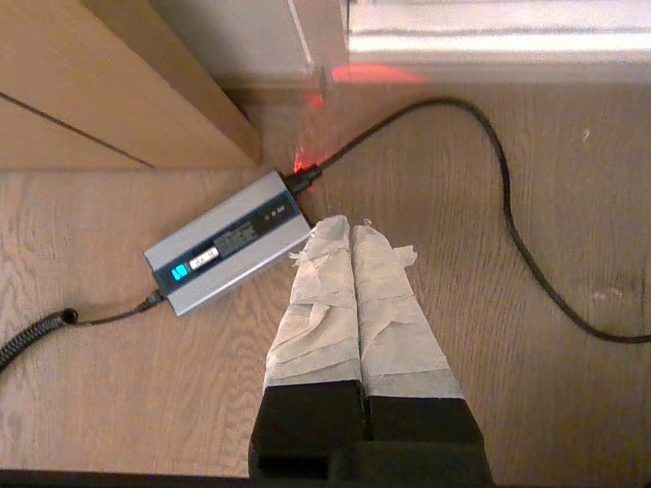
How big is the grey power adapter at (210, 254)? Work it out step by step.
Real span ~ 22.3 cm
Edge pixels: (157, 287), (296, 201)
Span in the image = sqrt((296 - 157)**2 + (287 - 201)**2) = 163 px
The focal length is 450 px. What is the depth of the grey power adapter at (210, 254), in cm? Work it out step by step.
Depth = focal length * real span / span in the image = 450 * 22.3 / 163 = 61.6 cm
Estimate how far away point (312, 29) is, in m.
0.50
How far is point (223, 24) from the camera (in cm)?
48.1
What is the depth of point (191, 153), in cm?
56.4
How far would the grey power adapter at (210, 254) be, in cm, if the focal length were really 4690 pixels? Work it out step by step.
Depth = focal length * real span / span in the image = 4690 * 22.3 / 163 = 641.6 cm
